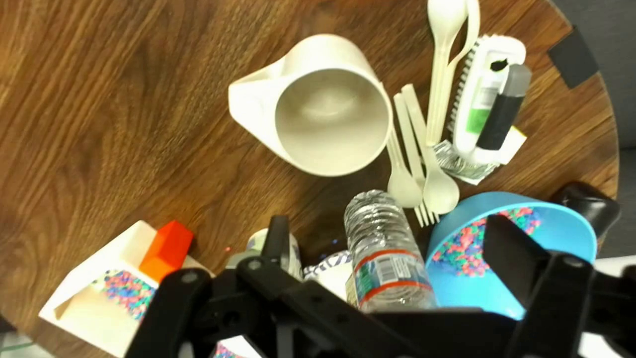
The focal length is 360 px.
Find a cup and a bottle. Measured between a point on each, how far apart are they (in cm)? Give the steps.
Cup: at (310, 103), depth ≈ 33.6 cm
Bottle: at (394, 289), depth ≈ 26.6 cm
Gap across the image ≈ 16.3 cm
Depth gap = 33.6 - 26.6 = 7.0 cm
Distance = √(gap across the image² + depth gap²) = √(16.3² + 7.0²) = 17.7 cm
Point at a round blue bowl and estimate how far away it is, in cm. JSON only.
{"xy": [564, 232], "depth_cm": 39.8}
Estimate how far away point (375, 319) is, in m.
0.088
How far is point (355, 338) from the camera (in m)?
0.075
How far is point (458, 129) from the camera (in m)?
0.332
